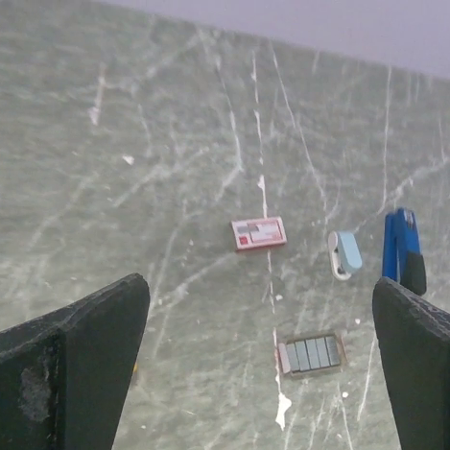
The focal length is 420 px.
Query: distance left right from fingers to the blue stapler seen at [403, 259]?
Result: Right: 175 mm
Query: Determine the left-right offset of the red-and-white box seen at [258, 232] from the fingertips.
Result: Left: 19 mm
